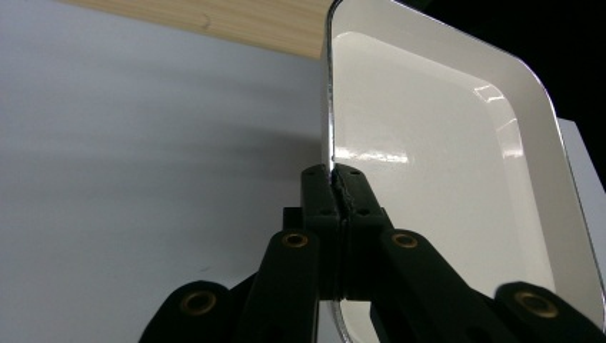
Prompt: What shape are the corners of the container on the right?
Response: Smoothly rounded

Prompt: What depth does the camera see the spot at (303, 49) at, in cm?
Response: 25.2 centimeters

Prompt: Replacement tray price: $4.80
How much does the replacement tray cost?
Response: The replacement tray costs $4.80.

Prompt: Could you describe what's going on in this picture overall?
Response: A dark two-jawed gripper is closed around the side wall of a pale, shallow tray with a shiny rim. The tray is empty and sits to the right, with a plain greyish-white surface on the left. A strip of light wood shows at the top, and the upper right corner is dark.

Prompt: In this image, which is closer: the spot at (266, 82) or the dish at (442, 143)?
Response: the dish at (442, 143)

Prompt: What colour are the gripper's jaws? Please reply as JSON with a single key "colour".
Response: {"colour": "black"}

